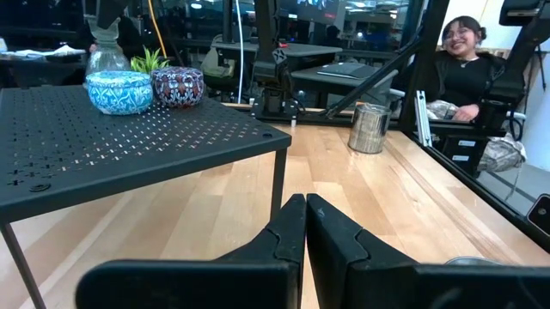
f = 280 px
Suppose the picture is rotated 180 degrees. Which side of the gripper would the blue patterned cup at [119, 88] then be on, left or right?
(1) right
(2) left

(1) right

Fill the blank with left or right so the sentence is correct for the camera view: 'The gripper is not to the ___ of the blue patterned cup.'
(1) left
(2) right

(1) left

